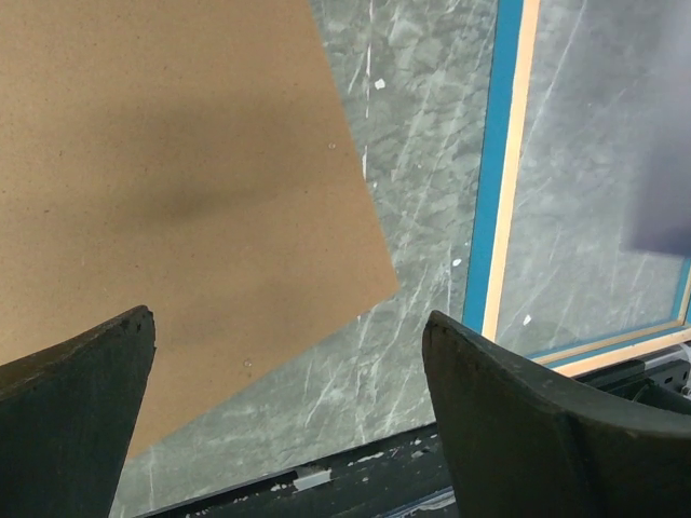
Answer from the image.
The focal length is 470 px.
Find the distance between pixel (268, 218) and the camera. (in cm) 26.6
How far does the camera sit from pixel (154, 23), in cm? 21.2
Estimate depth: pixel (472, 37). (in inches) 12.3
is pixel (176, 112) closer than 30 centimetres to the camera yes
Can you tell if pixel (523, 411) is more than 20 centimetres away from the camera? no
